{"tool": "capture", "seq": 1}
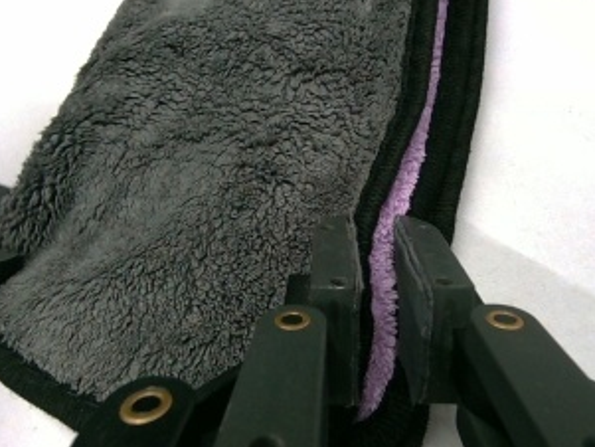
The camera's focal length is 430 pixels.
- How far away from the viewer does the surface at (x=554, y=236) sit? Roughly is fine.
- Around 11 cm
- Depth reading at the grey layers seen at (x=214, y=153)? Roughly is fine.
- Around 14 cm
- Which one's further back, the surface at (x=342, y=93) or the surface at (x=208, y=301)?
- The surface at (x=342, y=93)
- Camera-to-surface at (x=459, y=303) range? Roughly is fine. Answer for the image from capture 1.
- Around 7 cm
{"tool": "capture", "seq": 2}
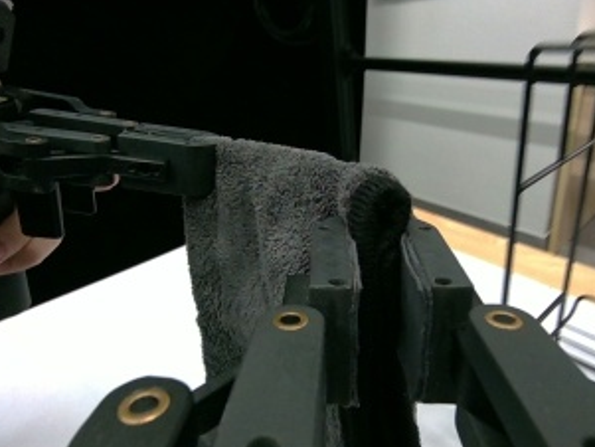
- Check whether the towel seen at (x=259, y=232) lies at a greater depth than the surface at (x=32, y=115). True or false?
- False
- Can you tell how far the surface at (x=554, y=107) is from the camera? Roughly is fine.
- Around 129 cm
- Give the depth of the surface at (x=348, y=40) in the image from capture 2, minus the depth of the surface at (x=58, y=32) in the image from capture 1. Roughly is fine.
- 129 cm
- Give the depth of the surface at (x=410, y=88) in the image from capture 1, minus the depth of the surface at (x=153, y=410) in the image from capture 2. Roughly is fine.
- 7 cm
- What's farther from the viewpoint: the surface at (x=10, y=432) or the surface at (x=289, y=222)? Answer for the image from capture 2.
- The surface at (x=10, y=432)
